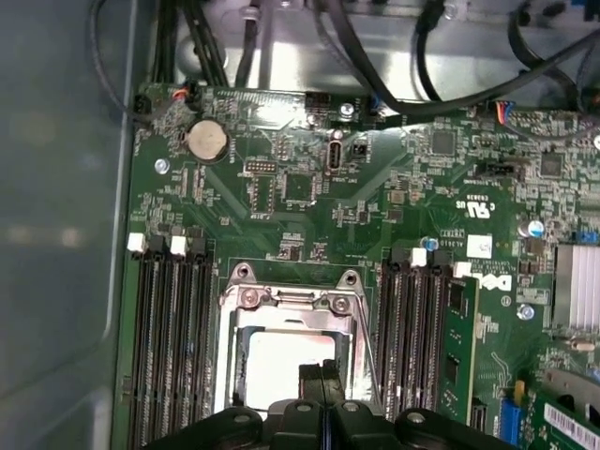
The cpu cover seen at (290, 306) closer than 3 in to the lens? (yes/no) No.
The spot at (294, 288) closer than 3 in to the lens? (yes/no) No.
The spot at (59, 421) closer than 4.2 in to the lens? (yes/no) No.
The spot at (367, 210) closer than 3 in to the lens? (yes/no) No.
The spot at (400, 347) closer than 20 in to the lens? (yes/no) Yes.
